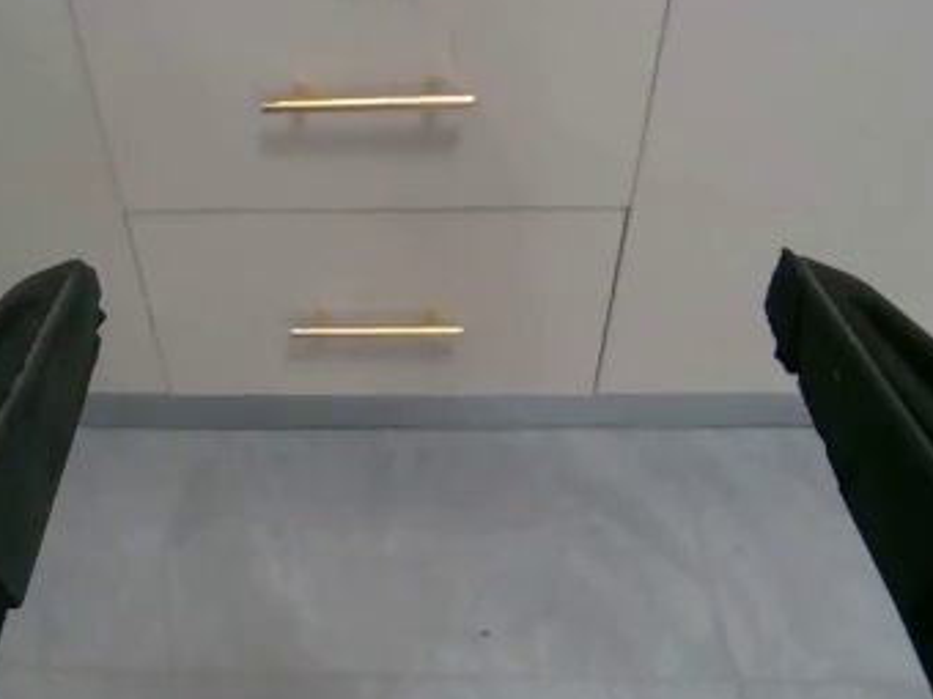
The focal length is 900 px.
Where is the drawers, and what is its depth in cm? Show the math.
Position in the image: (369, 58)
Opposite edges: (94, 67), (648, 67)
Span in pixels = 648 - 94 = 554 px
Actual span ≈ 40.8 cm
Depth = focal length · actual span / span in pixels = 900 · 40.8 / 554 = 66.3 cm
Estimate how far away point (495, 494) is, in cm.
85.7
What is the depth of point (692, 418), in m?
0.923
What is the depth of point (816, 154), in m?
0.708
